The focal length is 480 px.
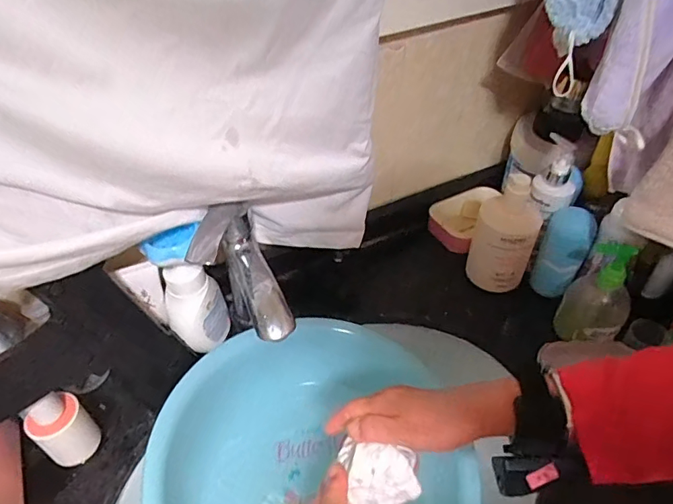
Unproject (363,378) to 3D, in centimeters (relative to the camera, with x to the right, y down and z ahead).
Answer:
(3.6, 16.6, 62.7)

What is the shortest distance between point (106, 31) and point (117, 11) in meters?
0.02

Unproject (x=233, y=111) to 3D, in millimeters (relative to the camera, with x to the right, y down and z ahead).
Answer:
(-98, -134, 455)

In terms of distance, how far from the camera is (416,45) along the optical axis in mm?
562

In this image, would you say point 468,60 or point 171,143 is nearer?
point 171,143

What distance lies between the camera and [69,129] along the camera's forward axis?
36.9cm

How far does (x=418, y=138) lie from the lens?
25.79 inches

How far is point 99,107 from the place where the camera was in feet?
1.27

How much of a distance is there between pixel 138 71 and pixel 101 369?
292mm

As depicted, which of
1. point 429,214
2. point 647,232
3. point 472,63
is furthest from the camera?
point 429,214

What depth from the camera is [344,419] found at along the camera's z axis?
44.7cm

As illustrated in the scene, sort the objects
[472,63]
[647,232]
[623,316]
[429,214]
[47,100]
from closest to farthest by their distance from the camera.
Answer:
[47,100]
[647,232]
[623,316]
[472,63]
[429,214]

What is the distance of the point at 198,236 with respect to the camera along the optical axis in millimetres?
480

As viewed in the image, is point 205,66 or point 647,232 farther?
point 647,232

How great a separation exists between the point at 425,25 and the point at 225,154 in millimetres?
275

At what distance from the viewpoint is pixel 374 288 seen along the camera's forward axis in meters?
0.67

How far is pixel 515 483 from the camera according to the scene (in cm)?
38.0

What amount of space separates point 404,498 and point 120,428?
12.79 inches

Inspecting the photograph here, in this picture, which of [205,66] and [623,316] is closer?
[205,66]

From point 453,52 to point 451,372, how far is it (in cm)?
39.8

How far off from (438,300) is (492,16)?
36.1cm

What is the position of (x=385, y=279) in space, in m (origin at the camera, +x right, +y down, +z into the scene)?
(0.069, 0.039, 0.677)

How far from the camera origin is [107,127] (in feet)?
1.28
